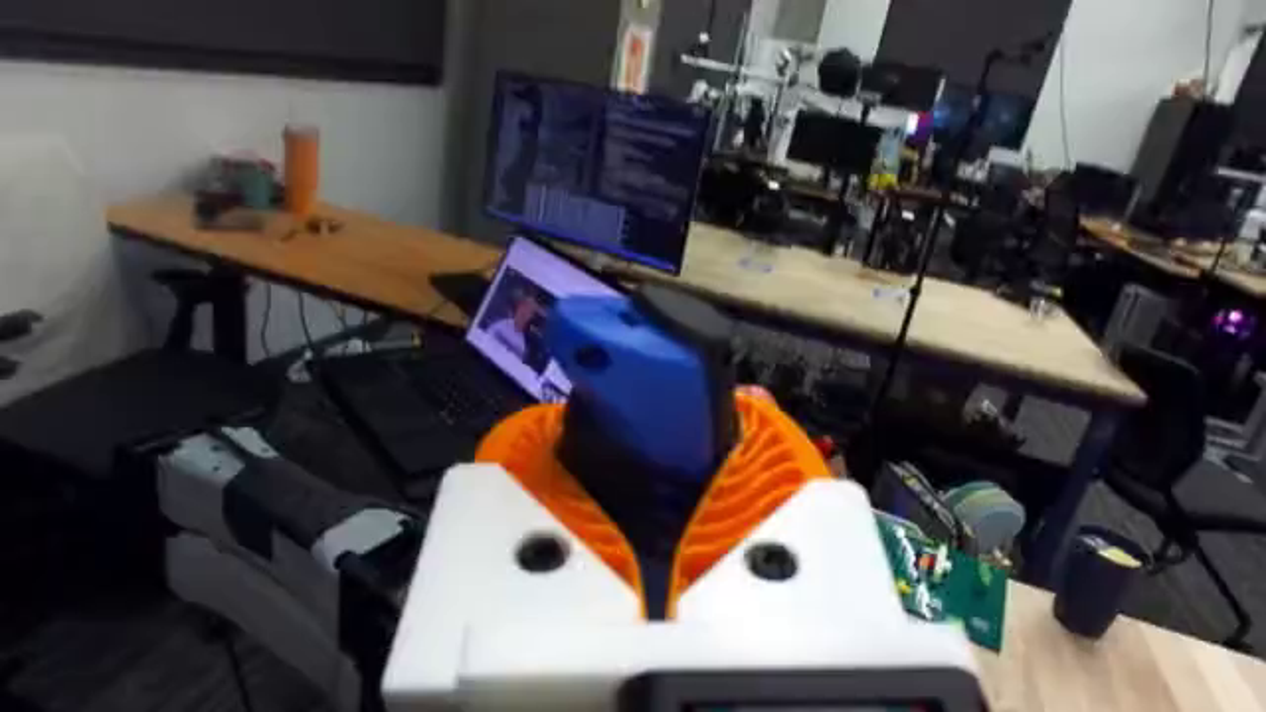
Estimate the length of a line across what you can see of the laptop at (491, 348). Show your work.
Real size ≈ 38.9 cm
Edges: (358, 436), (598, 279)
Size in pixels = sqrt((598 - 358)^2 + (436 - 279)^2) = 287 px
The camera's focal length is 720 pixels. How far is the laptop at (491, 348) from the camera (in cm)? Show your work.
Depth = focal length * real size / size in pixels = 720 * 38.9 / 287 = 97.6 cm
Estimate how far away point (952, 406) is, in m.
2.45
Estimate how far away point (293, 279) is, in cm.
164.0
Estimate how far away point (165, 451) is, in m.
0.49
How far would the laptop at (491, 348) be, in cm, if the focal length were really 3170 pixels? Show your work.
Depth = focal length * real size / size in pixels = 3170 * 38.9 / 287 = 429.7 cm
